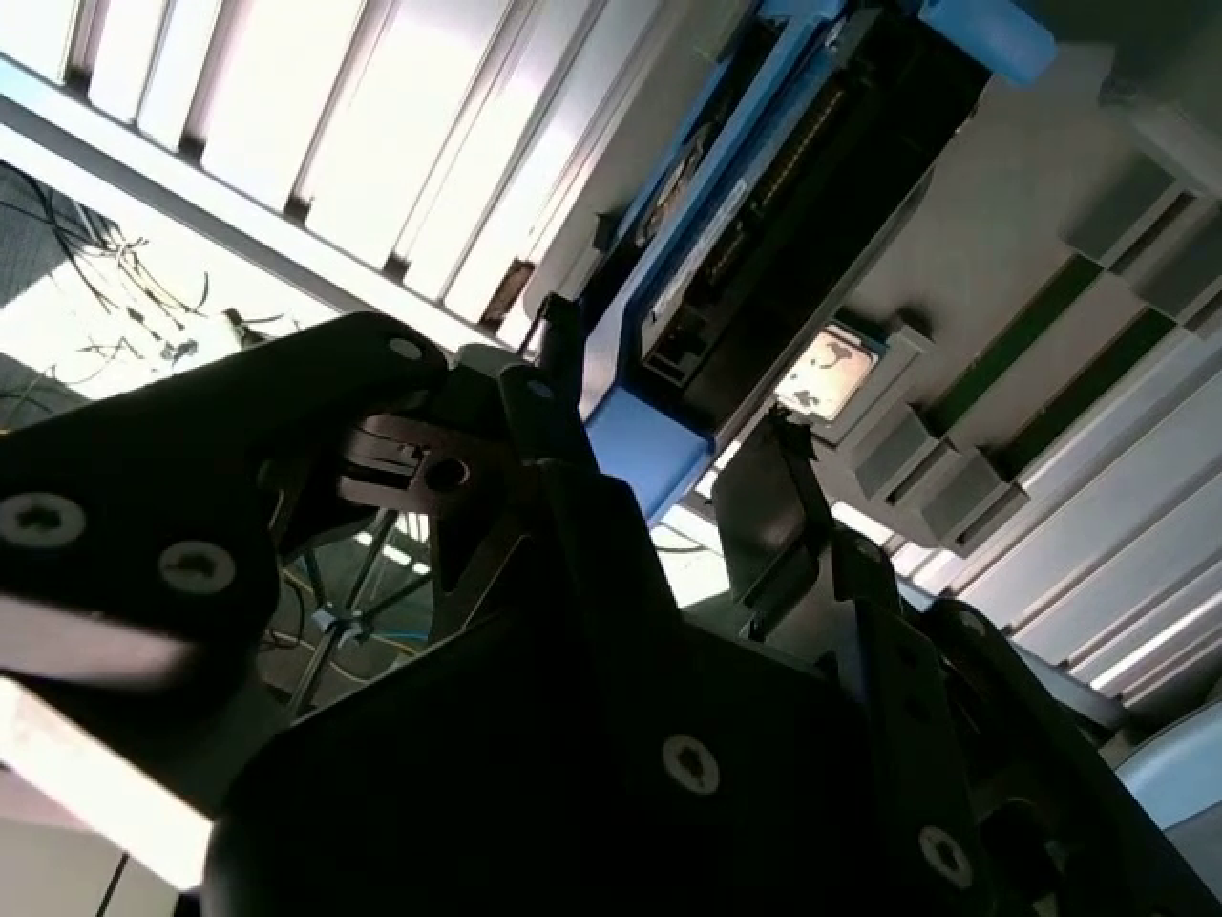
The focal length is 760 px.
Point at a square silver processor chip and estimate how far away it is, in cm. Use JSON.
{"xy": [833, 367], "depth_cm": 27.1}
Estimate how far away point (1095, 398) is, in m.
0.27
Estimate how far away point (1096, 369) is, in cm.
27.3
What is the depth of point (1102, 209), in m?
0.24
